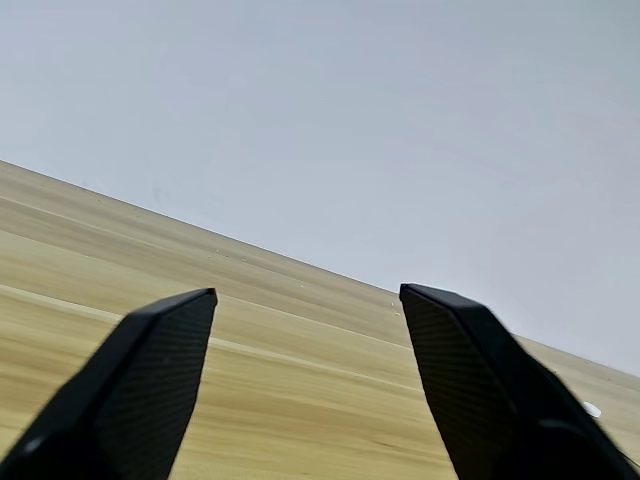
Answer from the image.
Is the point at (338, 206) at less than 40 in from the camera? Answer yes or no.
Yes
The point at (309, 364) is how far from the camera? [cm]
Around 30.1 cm
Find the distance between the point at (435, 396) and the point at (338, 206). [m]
Around 0.458 m
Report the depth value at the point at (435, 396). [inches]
Around 3.1 in
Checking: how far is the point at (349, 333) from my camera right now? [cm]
Around 39.5 cm
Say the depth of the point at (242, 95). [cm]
Around 44.1 cm
